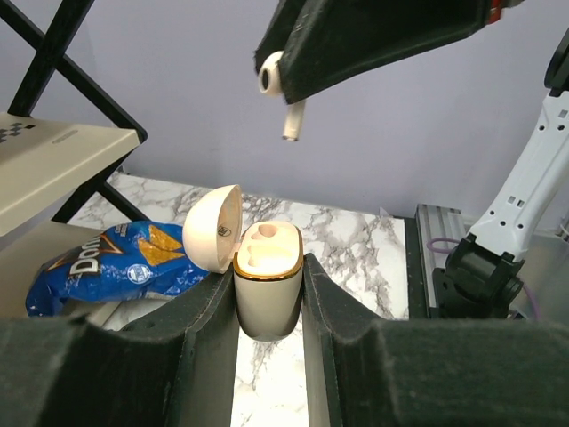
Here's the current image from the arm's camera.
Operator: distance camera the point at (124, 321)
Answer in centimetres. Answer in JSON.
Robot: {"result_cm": 50.8}
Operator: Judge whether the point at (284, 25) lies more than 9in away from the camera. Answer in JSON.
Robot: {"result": false}
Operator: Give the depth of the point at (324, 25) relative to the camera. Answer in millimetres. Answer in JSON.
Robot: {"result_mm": 111}
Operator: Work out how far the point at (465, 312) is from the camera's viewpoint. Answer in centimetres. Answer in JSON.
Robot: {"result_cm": 49.2}
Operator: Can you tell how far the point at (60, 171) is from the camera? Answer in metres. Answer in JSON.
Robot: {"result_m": 0.396}
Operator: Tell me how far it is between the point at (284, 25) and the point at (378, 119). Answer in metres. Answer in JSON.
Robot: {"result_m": 0.608}
